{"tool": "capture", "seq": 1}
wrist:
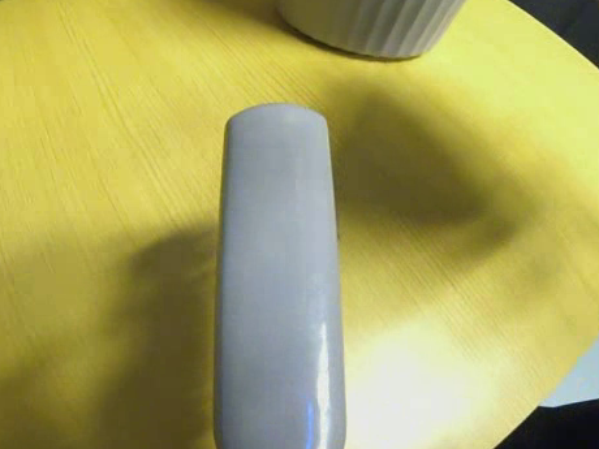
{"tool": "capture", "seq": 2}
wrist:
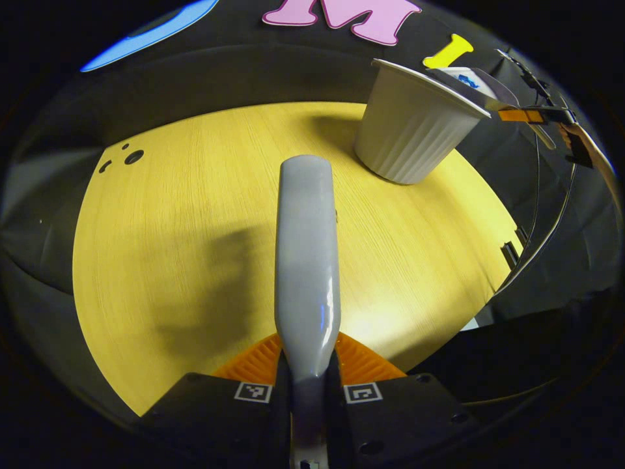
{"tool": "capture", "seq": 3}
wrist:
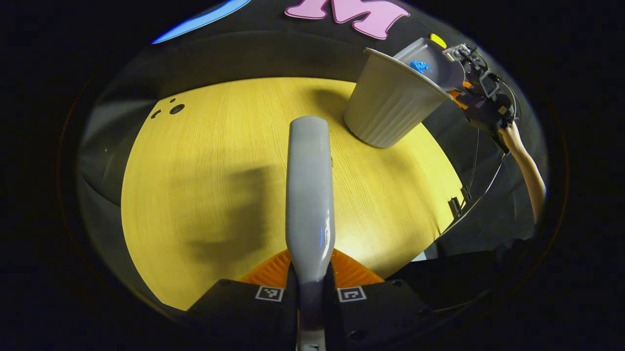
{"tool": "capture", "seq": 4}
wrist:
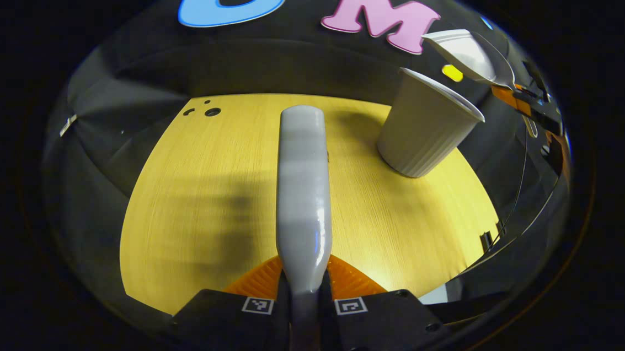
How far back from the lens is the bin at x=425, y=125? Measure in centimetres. 29.9 centimetres.
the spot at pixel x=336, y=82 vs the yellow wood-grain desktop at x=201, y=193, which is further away The spot at pixel x=336, y=82.
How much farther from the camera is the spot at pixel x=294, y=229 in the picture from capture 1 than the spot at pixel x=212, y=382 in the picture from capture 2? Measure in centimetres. 6.2 centimetres.
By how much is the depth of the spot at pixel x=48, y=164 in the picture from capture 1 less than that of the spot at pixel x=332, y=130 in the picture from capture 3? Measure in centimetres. 12.3 centimetres.
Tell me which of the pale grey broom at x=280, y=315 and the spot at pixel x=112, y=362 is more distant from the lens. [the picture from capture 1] The spot at pixel x=112, y=362.
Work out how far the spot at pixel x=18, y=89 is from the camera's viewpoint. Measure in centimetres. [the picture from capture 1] 28.5 centimetres.
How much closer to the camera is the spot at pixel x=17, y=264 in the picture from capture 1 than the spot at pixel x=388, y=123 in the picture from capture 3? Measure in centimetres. 7.7 centimetres.
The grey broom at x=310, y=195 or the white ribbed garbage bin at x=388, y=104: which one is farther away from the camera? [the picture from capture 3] The white ribbed garbage bin.
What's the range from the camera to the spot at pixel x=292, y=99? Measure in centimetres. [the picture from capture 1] 32.2 centimetres.
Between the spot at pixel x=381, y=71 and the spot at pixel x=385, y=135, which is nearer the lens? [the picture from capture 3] The spot at pixel x=381, y=71.
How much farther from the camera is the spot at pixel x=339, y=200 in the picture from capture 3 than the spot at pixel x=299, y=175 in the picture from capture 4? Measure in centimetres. 17.6 centimetres.
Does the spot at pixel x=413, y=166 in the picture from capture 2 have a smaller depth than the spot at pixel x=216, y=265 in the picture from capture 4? No.
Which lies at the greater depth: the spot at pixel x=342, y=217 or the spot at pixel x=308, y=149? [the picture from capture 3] The spot at pixel x=342, y=217.
